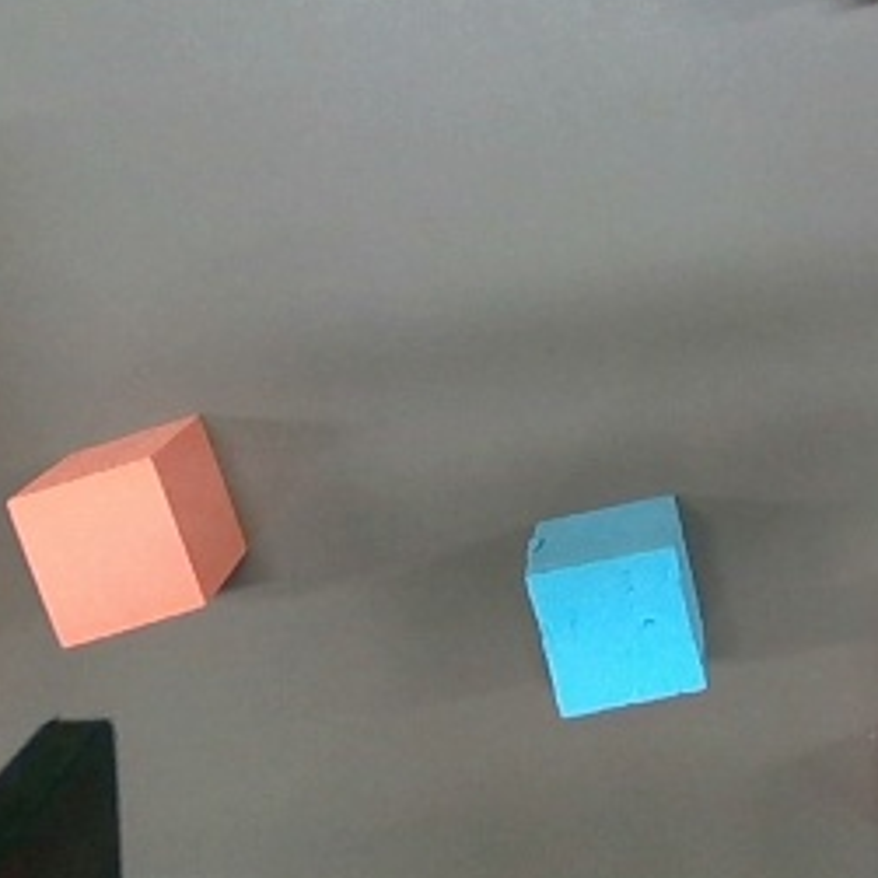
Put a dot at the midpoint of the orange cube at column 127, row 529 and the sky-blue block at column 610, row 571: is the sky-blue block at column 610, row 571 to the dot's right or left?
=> Right.
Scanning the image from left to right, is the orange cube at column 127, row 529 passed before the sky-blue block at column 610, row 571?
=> Yes.
